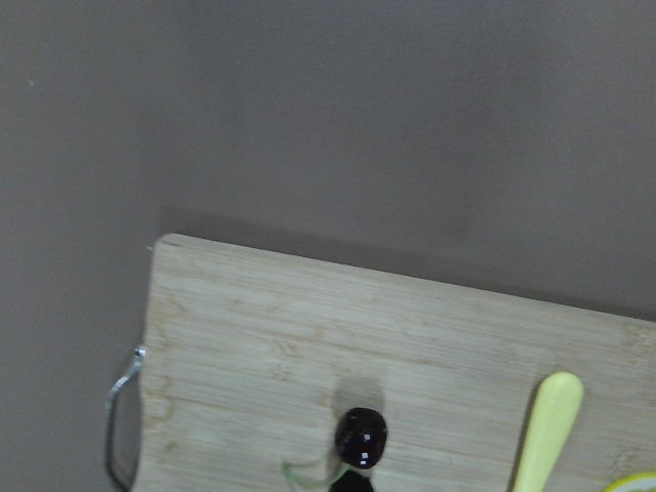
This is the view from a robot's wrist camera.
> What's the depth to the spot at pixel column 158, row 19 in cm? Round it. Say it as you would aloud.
twenty-three centimetres
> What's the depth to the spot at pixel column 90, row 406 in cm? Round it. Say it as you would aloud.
twenty-seven centimetres
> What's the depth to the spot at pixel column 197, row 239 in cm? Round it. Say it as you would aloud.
twenty-four centimetres
